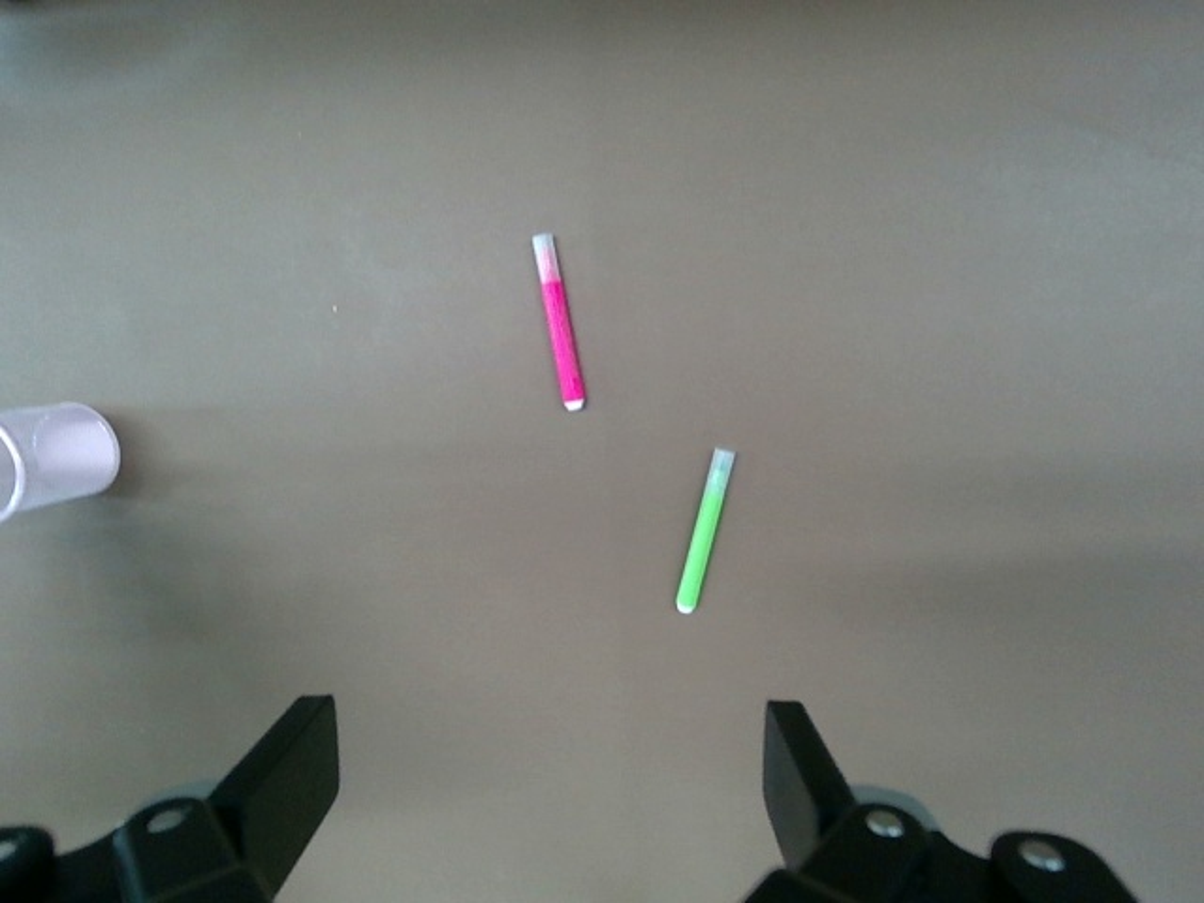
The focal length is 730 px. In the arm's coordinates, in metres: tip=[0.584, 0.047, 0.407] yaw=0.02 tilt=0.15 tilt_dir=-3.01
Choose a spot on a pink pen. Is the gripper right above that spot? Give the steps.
Pink pen: pixel (546, 245)
Spot straight below the gripper: (667, 461)
Gap right in the image ≈ -0.091 m
Gap up in the image ≈ 0.165 m
Image right, in the arm's axes = (cos(yaw), sin(yaw)) = (cos(0.02), sin(0.02)) = (1.000, 0.020)
Image up, in the arm's axes = (-sin(yaw), cos(yaw)) = (-0.020, 1.000)
Move = gap right × image right + gap up × image up = -0.091 × (1.000, 0.020) + 0.165 × (-0.020, 1.000) = (-0.094, 0.163) m
Goal = tip + move = (0.584, 0.047) + (-0.094, 0.163) = (0.490, 0.210) m
Length of the move = √((-0.094)² + 0.163²) = 0.188 m
Lined up (within 0.02 m)? 0.188 ≥ 0.02, so no
